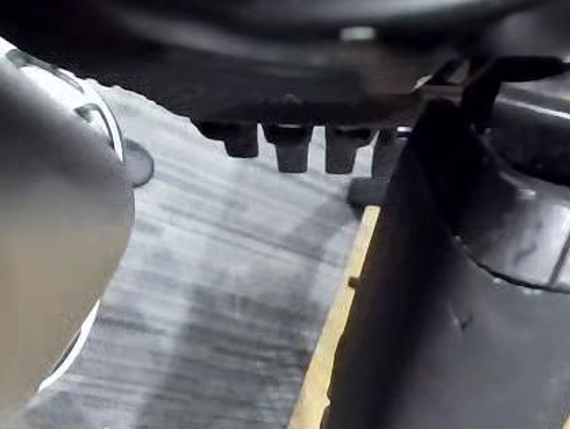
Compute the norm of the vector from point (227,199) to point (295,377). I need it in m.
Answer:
Roughly 0.340 m in a straight line.
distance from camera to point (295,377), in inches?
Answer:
It's roughly 28.6 in from the lens.
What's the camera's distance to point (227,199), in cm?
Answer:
It's 67.0 cm away.
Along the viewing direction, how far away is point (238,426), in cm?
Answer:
Around 71.5 cm.
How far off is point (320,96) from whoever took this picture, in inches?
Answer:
Maybe 2.5 in.
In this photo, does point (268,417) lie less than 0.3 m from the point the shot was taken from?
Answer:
No.
